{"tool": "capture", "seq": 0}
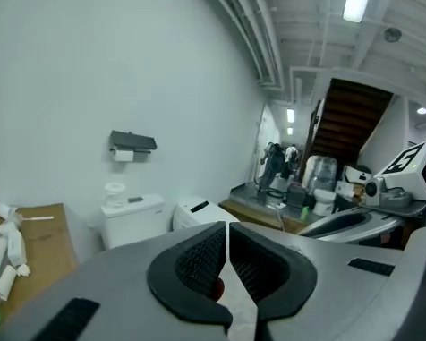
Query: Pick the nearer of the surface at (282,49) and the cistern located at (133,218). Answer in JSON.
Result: {"answer": "cistern located at (133,218)"}
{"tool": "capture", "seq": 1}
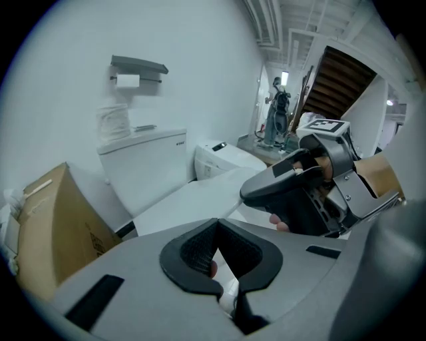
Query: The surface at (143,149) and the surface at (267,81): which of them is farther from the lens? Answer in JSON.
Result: {"answer": "surface at (267,81)"}
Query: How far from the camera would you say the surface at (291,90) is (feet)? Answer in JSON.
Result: {"answer_ft": 9.0}
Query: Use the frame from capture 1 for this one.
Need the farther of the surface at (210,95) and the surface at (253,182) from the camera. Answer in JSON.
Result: {"answer": "surface at (210,95)"}
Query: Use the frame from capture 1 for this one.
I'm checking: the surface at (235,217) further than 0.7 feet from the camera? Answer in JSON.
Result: {"answer": true}
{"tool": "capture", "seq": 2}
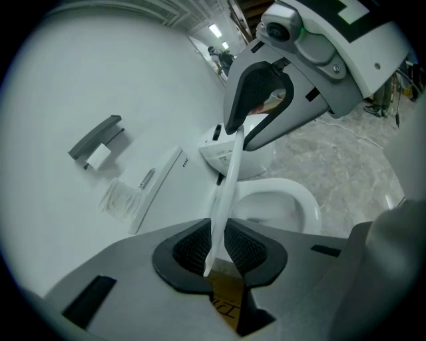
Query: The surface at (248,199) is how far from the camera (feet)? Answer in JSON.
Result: {"answer_ft": 1.4}
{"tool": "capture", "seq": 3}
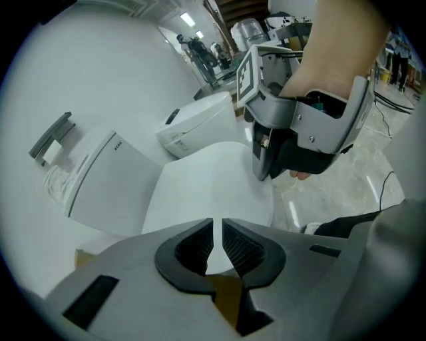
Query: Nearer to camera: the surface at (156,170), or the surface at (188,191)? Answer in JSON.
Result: {"answer": "surface at (188,191)"}
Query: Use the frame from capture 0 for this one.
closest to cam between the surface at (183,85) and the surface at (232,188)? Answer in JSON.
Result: {"answer": "surface at (183,85)"}
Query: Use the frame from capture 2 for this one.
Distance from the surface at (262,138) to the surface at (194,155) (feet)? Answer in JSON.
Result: {"answer_ft": 2.6}
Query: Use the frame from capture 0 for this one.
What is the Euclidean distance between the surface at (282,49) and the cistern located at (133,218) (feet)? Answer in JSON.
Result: {"answer_ft": 8.7}
